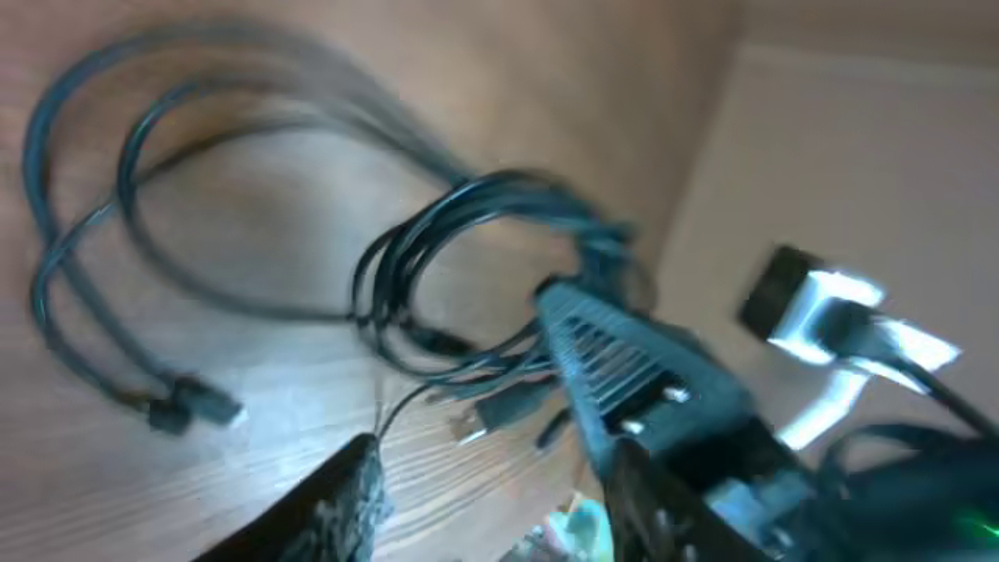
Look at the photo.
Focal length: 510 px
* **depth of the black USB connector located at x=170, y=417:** 0.203 m.
